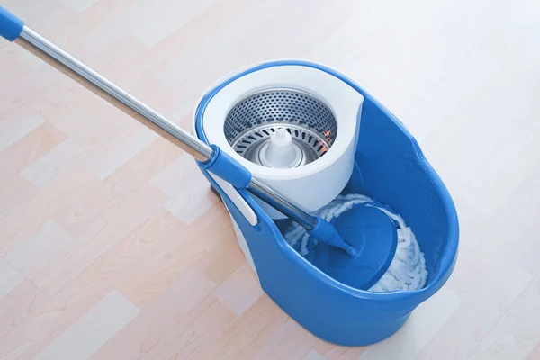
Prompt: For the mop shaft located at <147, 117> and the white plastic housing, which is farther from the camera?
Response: the white plastic housing

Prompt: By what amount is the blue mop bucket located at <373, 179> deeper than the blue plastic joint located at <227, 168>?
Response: roughly 0.31 m

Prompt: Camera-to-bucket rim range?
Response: roughly 1.72 m

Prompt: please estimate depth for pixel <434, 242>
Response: roughly 1.74 m

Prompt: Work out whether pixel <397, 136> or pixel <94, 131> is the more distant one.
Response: pixel <94, 131>

